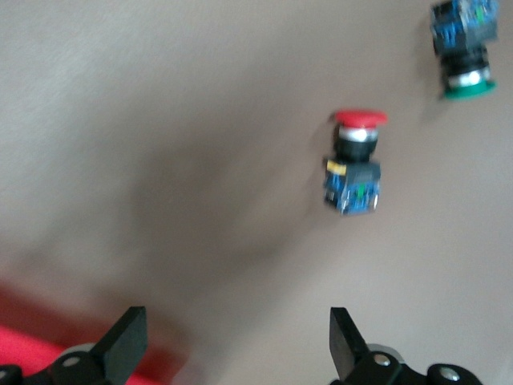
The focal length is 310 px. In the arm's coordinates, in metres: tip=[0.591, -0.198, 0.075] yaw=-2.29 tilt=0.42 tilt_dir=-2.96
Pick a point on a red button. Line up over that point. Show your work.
Red button: pixel (349, 118)
Where the gripper would land: (207, 239)
Offset right in the picture ≈ 0.113 m
Offset up in the picture ≈ 0.088 m
Picture right, in the arm's axes = (cos(yaw), sin(yaw)) = (cos(-2.29), sin(-2.29)) = (-0.659, -0.752)
Picture up, in the arm's axes = (-sin(yaw), cos(yaw)) = (0.752, -0.659)
Move = offset right · picture right + offset up · picture up = 0.113 · (-0.659, -0.752) + 0.088 · (0.752, -0.659) = (-0.008, -0.143) m
Target = tip + move = (0.591, -0.198) + (-0.008, -0.143) = (0.583, -0.341) m
Distance to move = √((-0.008)² + (-0.143)²) = 0.143 m
Lined up before moving (within 0.02 m)? 0.143 ≥ 0.02, so no
